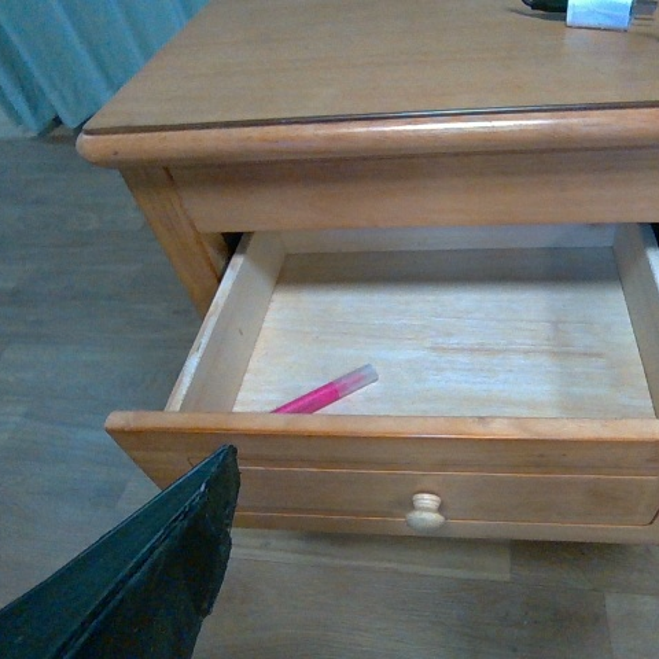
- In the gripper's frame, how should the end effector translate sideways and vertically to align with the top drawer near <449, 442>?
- To line the gripper up with the top drawer near <449, 442> in its own frame, it should move 0.013 m to the right and 0.125 m down.
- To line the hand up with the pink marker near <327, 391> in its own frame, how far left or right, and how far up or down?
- You'd move 0.073 m to the left and 0.186 m down.
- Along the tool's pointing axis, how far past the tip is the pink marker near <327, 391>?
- Estimated 0.278 m.
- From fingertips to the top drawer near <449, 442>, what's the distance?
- Roughly 0.194 m.
